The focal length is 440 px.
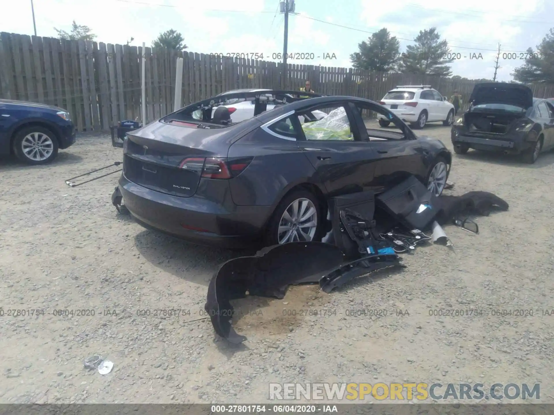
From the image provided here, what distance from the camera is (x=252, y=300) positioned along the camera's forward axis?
367cm

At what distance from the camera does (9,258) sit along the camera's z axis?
13.8 ft

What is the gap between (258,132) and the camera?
13.2ft

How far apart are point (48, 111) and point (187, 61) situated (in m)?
6.63

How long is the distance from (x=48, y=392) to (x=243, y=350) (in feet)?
3.96

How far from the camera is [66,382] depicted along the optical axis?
265 centimetres

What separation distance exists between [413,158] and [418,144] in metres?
0.29

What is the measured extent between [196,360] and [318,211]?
2.12 m

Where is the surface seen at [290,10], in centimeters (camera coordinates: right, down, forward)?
(75, -1102, 2442)

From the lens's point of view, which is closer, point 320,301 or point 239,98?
point 320,301

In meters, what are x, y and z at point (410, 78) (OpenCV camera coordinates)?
(7.60, -7.34, 24.83)

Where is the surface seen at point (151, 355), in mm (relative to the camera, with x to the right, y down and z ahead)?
(-840, 991, 2922)

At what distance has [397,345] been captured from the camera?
3.13 metres

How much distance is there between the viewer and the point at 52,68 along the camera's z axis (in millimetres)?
11500

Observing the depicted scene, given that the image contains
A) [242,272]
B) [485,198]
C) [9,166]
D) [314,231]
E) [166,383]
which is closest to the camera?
[166,383]

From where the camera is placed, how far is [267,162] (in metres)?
3.90

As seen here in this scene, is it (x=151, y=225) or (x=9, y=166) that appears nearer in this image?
(x=151, y=225)

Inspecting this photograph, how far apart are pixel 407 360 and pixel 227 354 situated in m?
1.22

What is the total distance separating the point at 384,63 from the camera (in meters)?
57.6

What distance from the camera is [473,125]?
1105 cm

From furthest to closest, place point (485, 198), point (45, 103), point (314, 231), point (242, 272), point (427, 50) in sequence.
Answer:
point (427, 50), point (45, 103), point (485, 198), point (314, 231), point (242, 272)

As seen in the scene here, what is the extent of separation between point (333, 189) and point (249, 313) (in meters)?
1.72

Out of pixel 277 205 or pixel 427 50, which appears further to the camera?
pixel 427 50
